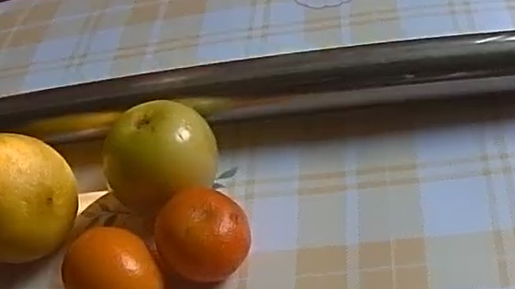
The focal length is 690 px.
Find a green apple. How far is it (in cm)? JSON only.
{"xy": [162, 143], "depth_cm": 26.1}
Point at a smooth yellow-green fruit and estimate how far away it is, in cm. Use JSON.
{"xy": [9, 188], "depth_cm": 25.2}
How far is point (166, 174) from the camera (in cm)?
26.1
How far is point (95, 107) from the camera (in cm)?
30.4
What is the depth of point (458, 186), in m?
0.265
